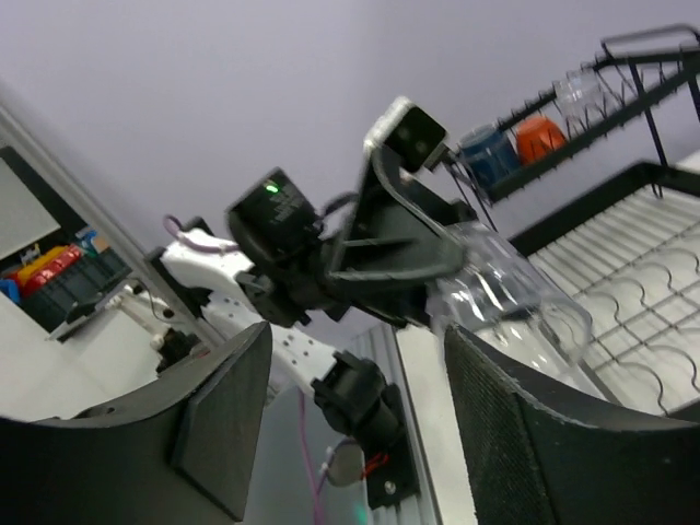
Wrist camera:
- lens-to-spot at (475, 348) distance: 5 inches
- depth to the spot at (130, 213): 30 inches
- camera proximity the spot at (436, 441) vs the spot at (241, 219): the spot at (241, 219)
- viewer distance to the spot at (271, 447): 30 inches
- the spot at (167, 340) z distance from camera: 62 inches
